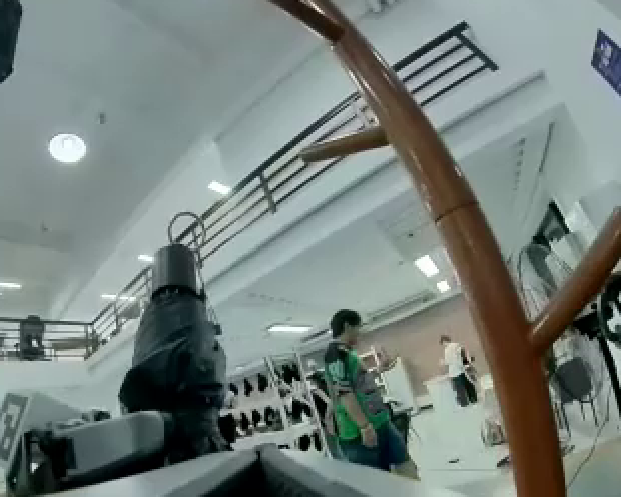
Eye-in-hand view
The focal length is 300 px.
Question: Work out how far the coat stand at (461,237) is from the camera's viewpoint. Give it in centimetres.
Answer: 17.8 cm

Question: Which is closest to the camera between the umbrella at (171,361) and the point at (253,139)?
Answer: The umbrella at (171,361)

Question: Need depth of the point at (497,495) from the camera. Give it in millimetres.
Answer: 1720 mm

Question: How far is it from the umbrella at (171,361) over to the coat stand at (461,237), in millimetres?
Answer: 187 mm

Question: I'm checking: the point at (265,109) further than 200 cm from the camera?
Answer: Yes

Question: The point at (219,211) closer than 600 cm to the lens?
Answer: Yes

